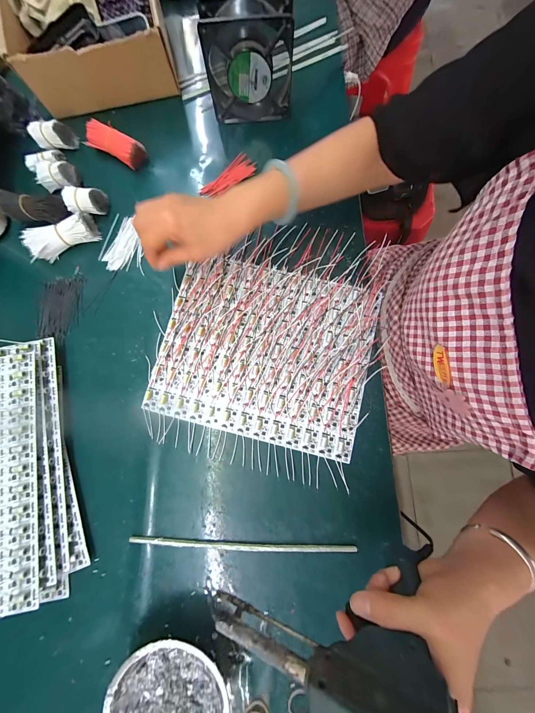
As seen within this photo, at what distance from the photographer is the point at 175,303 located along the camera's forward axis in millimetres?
369

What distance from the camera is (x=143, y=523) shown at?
1.073ft

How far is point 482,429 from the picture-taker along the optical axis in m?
0.253

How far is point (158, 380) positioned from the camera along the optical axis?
0.357m

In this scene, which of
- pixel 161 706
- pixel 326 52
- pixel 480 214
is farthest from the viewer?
pixel 326 52

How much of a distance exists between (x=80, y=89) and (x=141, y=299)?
333 millimetres

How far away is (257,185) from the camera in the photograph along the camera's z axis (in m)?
0.290

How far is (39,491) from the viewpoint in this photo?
0.302 metres

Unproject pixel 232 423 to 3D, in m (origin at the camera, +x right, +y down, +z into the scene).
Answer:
(-0.048, 0.091, 0.346)

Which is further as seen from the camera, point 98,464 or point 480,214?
point 98,464

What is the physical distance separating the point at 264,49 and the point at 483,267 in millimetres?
399

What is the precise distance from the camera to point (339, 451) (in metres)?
0.340

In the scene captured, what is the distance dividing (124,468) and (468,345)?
42.4cm

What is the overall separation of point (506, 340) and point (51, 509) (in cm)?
50.5

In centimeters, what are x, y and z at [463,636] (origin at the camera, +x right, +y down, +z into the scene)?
(14.0, 20.1, 18.2)

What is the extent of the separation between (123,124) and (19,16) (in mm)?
178

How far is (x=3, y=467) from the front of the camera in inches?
11.76

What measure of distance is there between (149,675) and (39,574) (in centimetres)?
16.9

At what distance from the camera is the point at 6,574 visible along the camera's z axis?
0.278 m

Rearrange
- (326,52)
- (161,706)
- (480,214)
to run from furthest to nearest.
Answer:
(326,52)
(161,706)
(480,214)

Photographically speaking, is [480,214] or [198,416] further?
[198,416]

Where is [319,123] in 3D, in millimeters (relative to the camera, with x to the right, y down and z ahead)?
(87, -393, 429)

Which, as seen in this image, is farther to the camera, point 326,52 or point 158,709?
point 326,52
